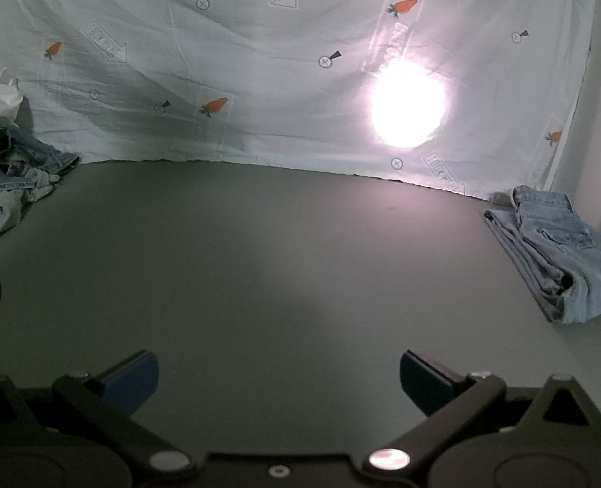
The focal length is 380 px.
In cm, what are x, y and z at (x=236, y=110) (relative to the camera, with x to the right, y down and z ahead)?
(-14.1, -30.2, 79.8)

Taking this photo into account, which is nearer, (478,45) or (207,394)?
(207,394)

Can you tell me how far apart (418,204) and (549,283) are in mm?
338

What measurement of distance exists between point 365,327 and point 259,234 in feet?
0.85

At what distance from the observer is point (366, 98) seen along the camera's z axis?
0.77 metres

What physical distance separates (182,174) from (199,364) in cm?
55.0

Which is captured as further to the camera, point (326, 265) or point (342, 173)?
point (342, 173)

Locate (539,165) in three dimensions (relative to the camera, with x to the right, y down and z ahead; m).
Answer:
(0.608, -0.204, 0.798)

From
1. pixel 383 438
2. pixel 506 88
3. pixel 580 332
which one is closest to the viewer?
pixel 383 438

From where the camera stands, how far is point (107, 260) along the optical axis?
55.5 centimetres

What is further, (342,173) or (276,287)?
(342,173)

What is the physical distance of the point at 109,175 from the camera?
0.82m

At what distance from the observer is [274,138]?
831 mm

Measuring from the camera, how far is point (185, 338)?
0.44 meters

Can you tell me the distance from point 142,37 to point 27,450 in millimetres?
882

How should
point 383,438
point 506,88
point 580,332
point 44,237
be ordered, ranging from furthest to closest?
1. point 506,88
2. point 44,237
3. point 580,332
4. point 383,438

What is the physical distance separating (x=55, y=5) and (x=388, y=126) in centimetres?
87.1

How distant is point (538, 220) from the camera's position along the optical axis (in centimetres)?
65.0

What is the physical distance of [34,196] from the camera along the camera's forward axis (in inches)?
27.23

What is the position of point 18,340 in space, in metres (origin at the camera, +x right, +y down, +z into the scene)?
(-0.383, 0.129, 0.392)

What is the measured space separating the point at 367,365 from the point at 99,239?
1.629 feet

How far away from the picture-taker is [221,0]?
66.2cm

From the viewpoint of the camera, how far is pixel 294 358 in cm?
42.8
